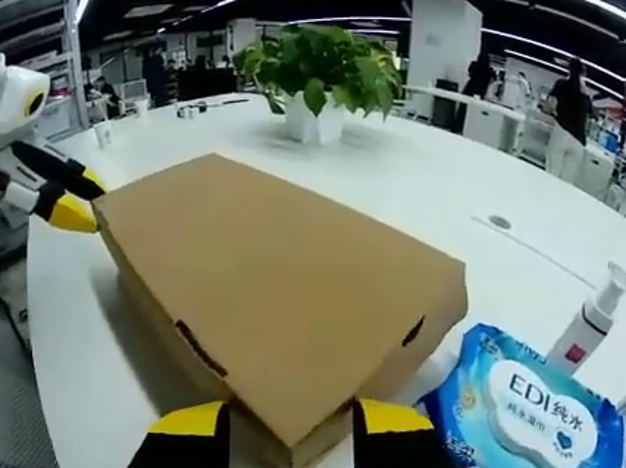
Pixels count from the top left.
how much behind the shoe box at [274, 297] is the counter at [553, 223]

around 12.2 in

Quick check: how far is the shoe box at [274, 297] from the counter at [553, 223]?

around 22.4 in

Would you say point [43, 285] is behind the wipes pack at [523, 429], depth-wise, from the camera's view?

yes

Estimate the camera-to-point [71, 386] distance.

around 6.8 in

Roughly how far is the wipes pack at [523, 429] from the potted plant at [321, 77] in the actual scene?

around 25.1 in

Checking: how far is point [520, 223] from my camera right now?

around 17.3 in

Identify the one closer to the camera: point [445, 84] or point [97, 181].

point [97, 181]

